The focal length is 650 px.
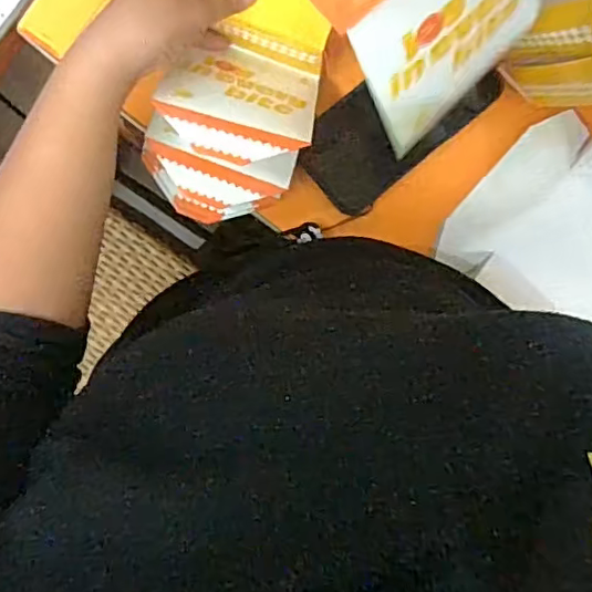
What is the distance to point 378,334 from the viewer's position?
40.3 cm

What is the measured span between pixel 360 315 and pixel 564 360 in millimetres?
109

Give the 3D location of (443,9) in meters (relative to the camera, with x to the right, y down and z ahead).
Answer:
(0.068, -0.137, 0.302)

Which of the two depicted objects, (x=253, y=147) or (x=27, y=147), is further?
(x=253, y=147)

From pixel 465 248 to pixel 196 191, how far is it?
9.50 inches

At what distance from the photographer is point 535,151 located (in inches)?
21.87

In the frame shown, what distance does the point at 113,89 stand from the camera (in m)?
0.372

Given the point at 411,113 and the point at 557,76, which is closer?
the point at 411,113

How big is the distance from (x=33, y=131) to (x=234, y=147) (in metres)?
0.124

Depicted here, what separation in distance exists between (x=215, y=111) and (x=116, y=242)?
0.504 m

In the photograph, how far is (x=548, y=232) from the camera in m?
0.557

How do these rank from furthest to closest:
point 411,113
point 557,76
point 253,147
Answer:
1. point 557,76
2. point 253,147
3. point 411,113

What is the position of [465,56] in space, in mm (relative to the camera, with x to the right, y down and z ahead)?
(87, -128, 342)

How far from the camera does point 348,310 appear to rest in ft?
1.355

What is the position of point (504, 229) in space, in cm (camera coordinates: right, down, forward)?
(16.7, -6.0, 56.4)

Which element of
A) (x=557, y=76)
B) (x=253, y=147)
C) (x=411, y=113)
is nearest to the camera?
(x=411, y=113)

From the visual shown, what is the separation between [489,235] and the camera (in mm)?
565

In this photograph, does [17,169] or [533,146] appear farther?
[533,146]

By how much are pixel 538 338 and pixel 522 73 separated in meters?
0.262

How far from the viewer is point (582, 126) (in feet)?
1.821

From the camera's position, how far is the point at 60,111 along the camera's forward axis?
35.6 centimetres

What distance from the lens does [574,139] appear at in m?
0.554

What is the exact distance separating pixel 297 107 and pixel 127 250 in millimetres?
491
